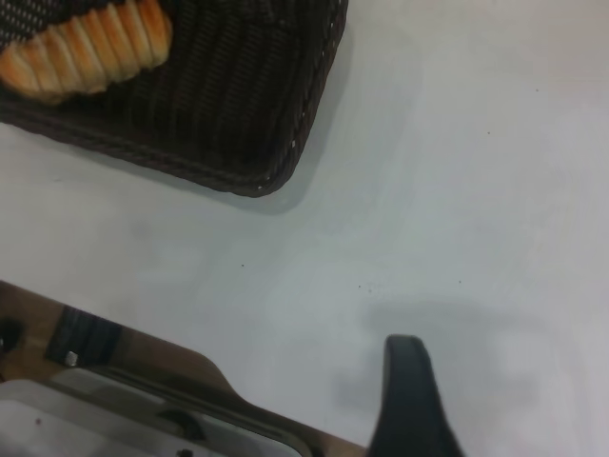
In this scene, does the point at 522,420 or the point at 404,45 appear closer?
the point at 522,420

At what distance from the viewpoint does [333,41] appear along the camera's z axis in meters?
0.448

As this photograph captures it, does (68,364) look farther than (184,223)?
Yes

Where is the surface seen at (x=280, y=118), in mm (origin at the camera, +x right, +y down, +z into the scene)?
(-17, -104, 524)

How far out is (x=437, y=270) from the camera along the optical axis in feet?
1.678

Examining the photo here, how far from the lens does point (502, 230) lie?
51.1 cm

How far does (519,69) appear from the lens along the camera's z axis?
1.735 ft

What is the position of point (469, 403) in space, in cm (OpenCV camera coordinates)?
(14.4, 14.4, 49.5)

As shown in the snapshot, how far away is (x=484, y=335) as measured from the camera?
50.1 cm

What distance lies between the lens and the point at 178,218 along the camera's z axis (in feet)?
1.764

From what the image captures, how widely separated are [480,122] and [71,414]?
718 millimetres

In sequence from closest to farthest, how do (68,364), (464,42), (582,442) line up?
(582,442) → (464,42) → (68,364)

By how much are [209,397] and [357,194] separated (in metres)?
0.998

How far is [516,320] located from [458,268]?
0.213 ft

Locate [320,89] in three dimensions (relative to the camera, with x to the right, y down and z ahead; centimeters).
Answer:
(1.6, -11.1, 44.9)

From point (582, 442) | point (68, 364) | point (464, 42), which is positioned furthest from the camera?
point (68, 364)

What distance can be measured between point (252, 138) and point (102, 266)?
0.599 ft

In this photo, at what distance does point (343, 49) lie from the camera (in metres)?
0.545

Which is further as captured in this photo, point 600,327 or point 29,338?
point 29,338

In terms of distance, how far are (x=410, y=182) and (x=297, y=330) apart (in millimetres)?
168

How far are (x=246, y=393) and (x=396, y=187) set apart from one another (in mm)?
228

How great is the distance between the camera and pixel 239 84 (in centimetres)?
53.5

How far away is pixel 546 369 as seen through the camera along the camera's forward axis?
49.4cm
